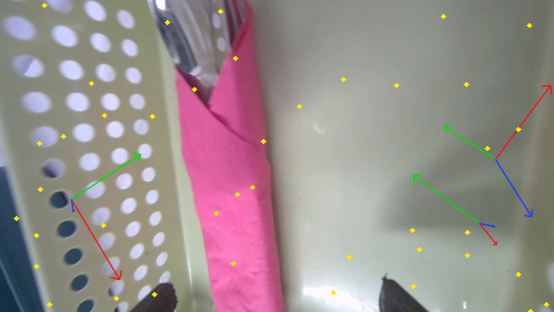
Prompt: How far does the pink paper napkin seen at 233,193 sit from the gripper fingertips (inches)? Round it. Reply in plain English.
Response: Distance is 2 inches.

